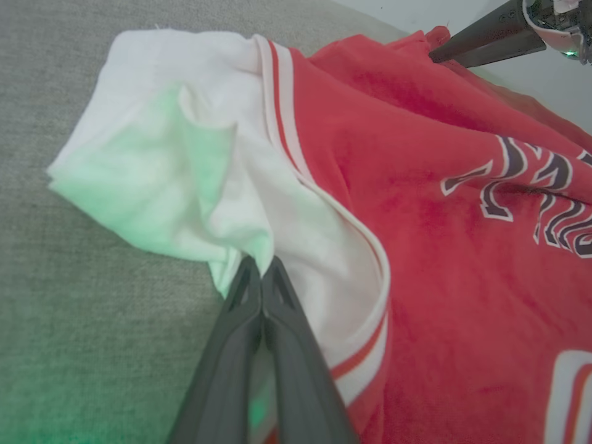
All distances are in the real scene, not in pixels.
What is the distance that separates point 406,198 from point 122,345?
122mm

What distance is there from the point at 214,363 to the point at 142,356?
26mm

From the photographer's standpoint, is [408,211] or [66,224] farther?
[408,211]

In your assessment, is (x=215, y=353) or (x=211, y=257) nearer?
(x=215, y=353)

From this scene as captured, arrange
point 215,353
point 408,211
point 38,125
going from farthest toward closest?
point 408,211
point 38,125
point 215,353

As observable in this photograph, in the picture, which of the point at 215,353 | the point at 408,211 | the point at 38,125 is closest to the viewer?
the point at 215,353

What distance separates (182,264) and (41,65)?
8.9 centimetres

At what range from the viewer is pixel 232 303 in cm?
7.5

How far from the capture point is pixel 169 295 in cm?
8.1

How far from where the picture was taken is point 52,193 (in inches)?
3.08

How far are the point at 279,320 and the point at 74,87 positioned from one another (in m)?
0.104

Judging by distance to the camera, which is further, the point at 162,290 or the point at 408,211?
the point at 408,211

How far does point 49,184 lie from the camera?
0.079m

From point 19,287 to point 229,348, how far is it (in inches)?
2.20

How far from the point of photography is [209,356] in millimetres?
62

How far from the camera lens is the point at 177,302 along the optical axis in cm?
8.1

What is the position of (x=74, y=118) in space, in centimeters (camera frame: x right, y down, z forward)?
(-7.3, -3.4, 9.0)

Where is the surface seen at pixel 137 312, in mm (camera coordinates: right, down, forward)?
(-42, 24, 76)

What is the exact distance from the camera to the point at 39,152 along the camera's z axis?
3.21 inches

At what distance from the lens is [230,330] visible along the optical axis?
0.068 m

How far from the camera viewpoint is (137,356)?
0.239 ft

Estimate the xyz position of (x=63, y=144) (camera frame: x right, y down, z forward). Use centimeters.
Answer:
(-7.3, -2.4, 8.5)
